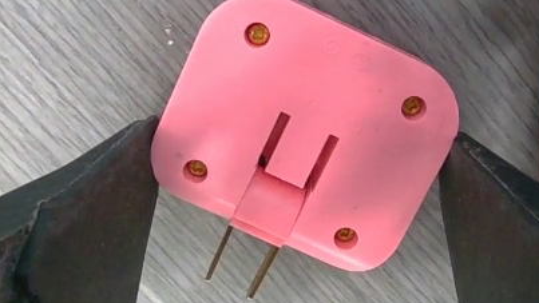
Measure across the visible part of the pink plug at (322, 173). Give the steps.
Physical span ~ 6.4 cm
Edges: (169, 100), (414, 217)
Apparent span = sqrt((414 - 169)**2 + (217 - 100)**2) = 272 px
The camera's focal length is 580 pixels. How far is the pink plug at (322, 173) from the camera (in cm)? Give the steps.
Depth = focal length * physical span / apparent span = 580 * 6.4 / 272 = 13.6 cm
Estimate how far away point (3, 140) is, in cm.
15.3
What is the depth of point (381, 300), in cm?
16.1
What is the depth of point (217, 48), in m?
0.130
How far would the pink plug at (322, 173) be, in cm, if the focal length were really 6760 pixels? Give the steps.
Depth = focal length * physical span / apparent span = 6760 * 6.4 / 272 = 159.1 cm
